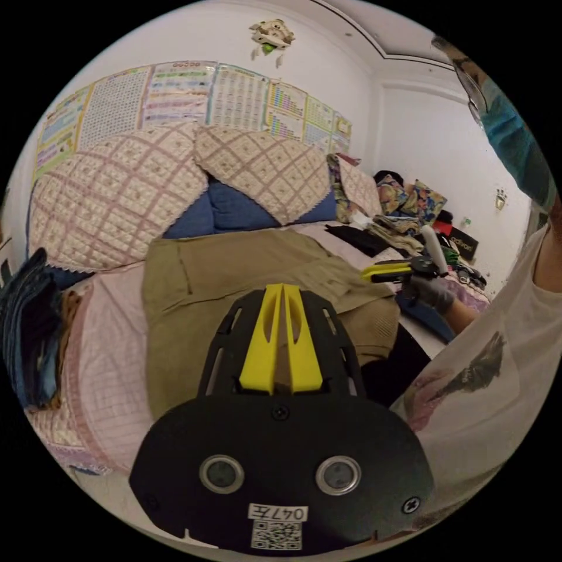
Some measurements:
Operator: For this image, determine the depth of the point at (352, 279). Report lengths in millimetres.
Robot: 772 mm.
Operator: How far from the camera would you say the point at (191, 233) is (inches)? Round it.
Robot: 35 in.
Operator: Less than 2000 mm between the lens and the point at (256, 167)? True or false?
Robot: True.
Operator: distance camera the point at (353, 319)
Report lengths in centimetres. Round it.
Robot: 57 cm.
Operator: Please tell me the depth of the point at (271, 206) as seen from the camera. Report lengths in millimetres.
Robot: 1154 mm.
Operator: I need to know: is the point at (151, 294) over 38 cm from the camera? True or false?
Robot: True.
